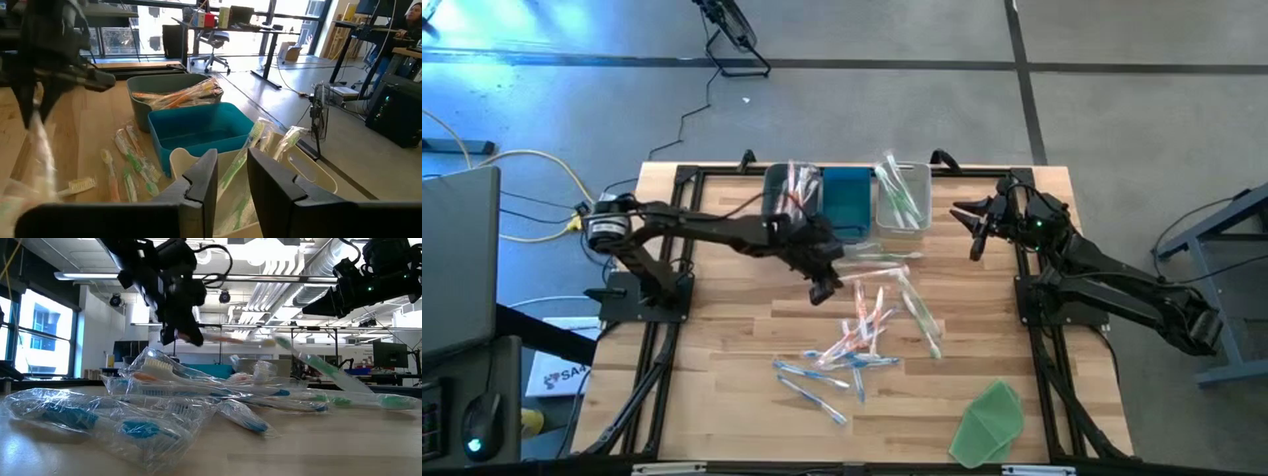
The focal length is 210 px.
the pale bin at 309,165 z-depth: 0.30 m
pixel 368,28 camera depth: 2.39 m
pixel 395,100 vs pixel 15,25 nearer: Pixel 15,25
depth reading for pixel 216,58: 3.53 m
